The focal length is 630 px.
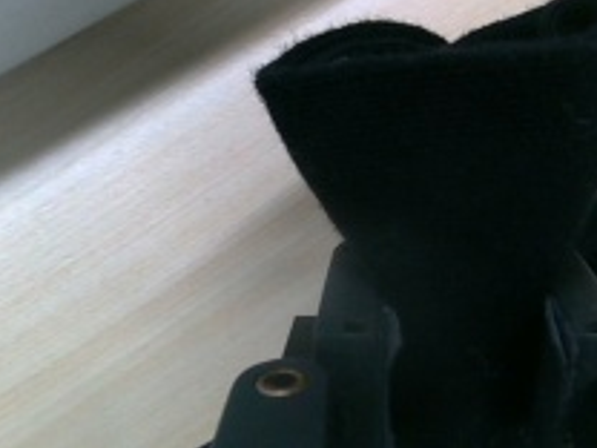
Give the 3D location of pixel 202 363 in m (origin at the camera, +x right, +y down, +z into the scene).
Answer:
(-0.029, 0.044, 0.200)

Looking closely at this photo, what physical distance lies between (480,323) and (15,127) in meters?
0.150

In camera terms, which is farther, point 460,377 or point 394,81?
point 460,377

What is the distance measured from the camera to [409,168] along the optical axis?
7.3cm

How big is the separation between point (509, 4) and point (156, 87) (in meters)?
0.117

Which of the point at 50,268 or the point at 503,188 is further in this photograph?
the point at 50,268

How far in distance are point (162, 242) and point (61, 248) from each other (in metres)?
0.028

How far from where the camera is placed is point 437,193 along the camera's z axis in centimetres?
7.4

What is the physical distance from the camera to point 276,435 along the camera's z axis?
0.206 feet

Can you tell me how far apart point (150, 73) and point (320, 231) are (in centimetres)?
6.8

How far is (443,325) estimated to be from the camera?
3.45 inches

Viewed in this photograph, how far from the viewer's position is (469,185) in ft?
0.239

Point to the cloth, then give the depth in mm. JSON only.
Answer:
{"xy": [472, 188], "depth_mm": 73}

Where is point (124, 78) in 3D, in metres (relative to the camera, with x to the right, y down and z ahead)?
(-0.049, -0.041, 0.189)

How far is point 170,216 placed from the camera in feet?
0.639

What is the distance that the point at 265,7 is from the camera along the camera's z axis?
0.192m

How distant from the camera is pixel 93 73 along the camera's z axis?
0.617 feet

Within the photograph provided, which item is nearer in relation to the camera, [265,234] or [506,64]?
[506,64]
